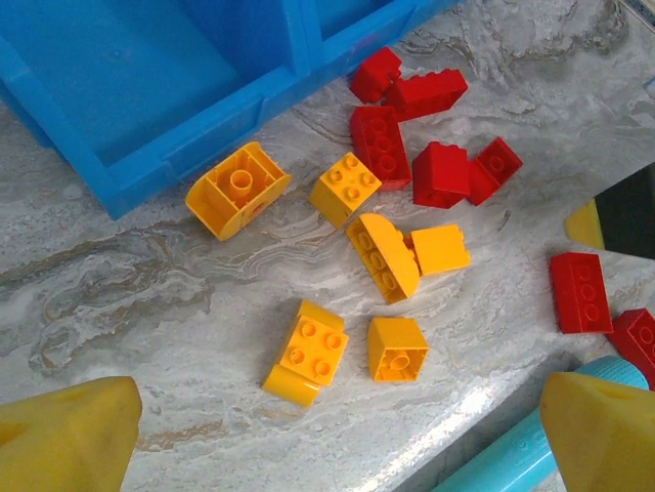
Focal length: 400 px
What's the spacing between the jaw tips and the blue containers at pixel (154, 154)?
18.4 centimetres
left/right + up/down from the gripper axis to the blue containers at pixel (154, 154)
left: 10.2 centimetres, up: 2.2 centimetres
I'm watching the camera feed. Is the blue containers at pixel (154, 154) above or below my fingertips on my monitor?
above
